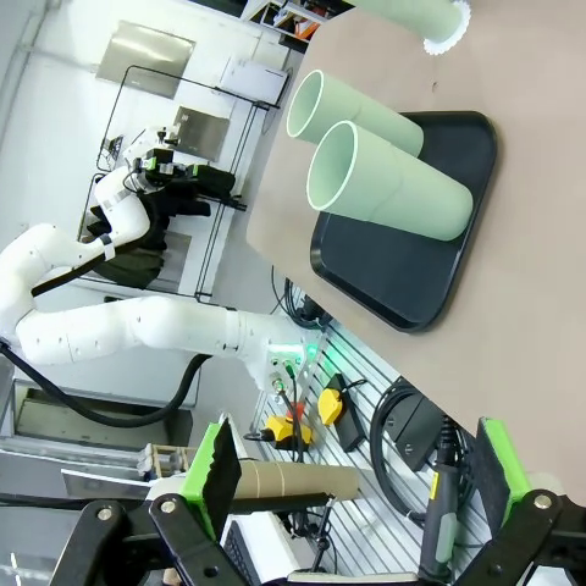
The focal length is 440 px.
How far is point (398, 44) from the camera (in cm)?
60.8
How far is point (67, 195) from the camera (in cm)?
281.1
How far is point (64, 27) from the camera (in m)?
2.273
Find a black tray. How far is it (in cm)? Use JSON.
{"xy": [399, 274], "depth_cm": 51.9}
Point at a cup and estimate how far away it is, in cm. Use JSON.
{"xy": [364, 180], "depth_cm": 35.4}
